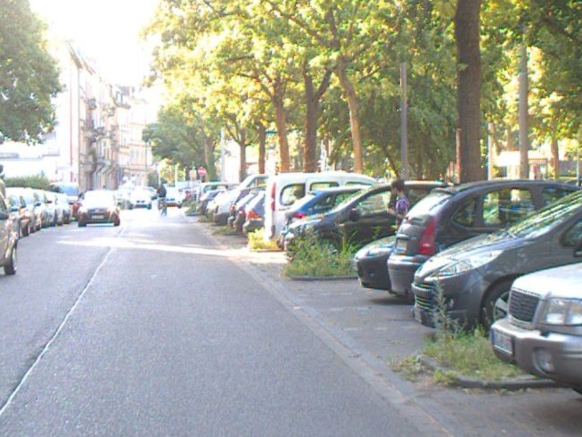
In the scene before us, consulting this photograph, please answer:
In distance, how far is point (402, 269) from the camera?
16.7 metres

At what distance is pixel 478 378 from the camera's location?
11.1 meters

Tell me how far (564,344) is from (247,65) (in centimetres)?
4667

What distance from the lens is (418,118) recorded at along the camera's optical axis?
61996mm

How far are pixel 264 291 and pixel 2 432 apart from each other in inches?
496

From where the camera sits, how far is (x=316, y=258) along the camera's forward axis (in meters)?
24.4

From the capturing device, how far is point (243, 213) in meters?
41.5

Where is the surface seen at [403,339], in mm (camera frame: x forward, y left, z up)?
(14501, -1118, -1148)

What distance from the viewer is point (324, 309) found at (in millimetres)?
18111

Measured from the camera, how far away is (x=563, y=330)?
361 inches

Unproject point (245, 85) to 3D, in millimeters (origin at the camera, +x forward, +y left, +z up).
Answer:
(61351, 1957, 5432)

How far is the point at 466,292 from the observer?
45.6 ft

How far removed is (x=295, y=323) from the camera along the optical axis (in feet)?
54.5

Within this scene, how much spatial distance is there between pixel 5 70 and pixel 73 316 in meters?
60.1

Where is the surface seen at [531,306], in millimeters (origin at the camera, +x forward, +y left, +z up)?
(9606, -1576, -546)

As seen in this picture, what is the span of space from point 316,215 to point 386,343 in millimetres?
12673

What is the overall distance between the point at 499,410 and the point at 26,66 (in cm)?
6360
